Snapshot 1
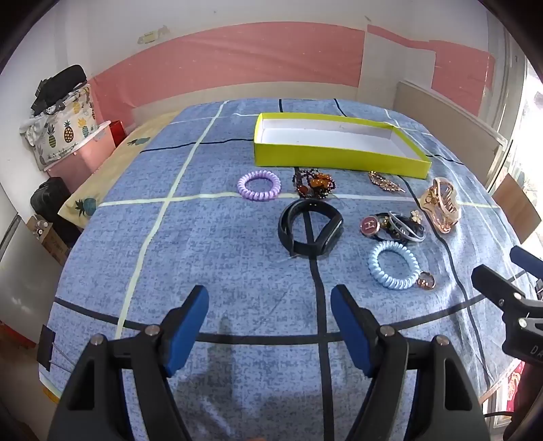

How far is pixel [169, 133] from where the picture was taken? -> Depth: 38.9 cm.
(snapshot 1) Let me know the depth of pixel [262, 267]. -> Close to 16.9 cm.
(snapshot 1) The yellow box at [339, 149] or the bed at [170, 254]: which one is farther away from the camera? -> Looks like the yellow box.
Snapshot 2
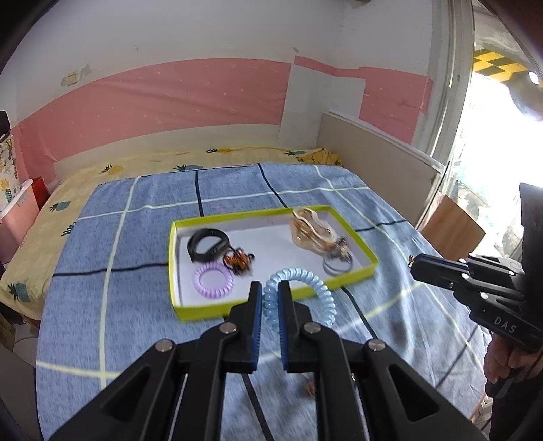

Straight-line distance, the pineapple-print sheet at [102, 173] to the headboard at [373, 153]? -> About 162.4 cm, straight-line.
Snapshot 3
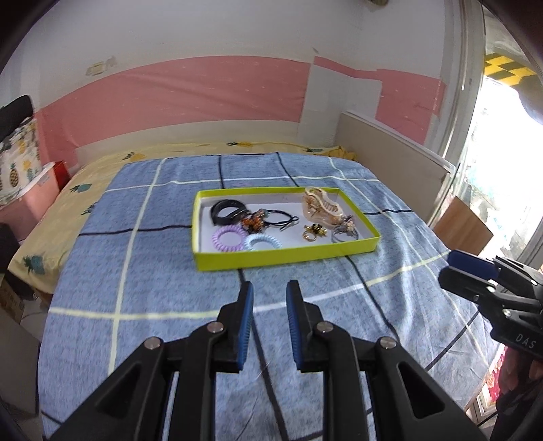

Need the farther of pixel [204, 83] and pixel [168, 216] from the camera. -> Pixel [204, 83] sits farther back.
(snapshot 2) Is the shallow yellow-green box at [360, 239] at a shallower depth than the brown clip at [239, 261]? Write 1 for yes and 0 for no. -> 0
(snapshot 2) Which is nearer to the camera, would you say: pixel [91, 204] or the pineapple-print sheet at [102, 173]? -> I'd say pixel [91, 204].
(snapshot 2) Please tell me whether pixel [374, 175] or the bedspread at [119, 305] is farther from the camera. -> Pixel [374, 175] is deeper.
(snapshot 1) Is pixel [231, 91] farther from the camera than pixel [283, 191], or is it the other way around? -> I think pixel [231, 91].
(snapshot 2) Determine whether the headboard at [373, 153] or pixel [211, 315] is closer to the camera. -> That's pixel [211, 315].
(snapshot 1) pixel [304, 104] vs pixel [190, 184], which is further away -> Probably pixel [304, 104].
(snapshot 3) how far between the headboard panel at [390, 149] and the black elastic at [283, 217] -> Just about 95.8 cm.
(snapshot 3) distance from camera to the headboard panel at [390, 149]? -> Close to 93.0 cm.
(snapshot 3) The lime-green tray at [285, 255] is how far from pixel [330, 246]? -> ~6.4 cm
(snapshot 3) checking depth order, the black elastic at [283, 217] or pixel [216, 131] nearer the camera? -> That would be the black elastic at [283, 217].
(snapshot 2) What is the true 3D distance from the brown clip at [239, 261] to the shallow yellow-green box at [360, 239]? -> Approximately 19.1 cm.
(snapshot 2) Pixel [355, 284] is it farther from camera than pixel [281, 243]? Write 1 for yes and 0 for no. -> 0
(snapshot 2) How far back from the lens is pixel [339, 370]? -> It's about 5.5 cm away.
